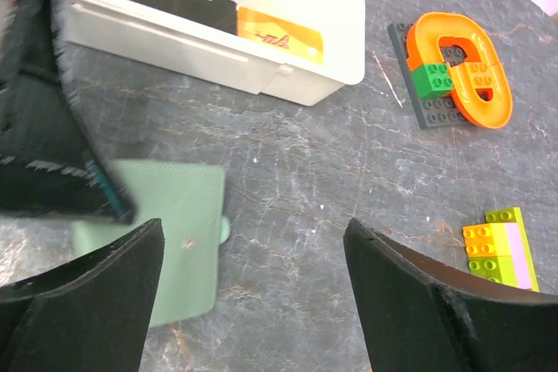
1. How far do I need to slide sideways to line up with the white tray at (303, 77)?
That's 1.5 in right.
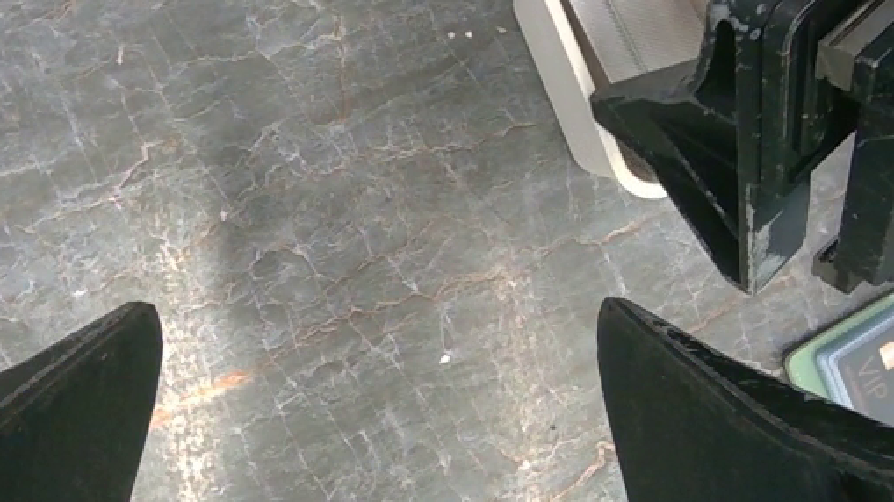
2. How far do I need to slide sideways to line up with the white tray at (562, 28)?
That's 2.6 in right.
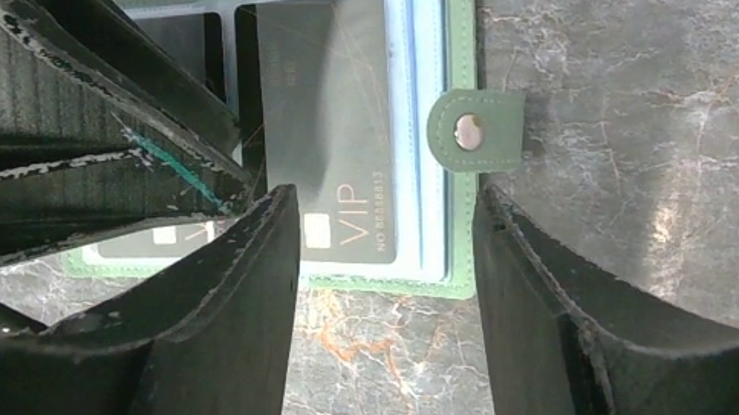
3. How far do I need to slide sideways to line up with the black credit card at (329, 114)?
That's 0.7 in left.
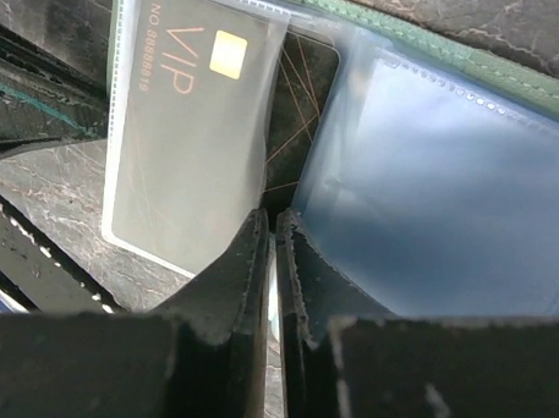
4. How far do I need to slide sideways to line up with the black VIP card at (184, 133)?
That's 1.0 in left.
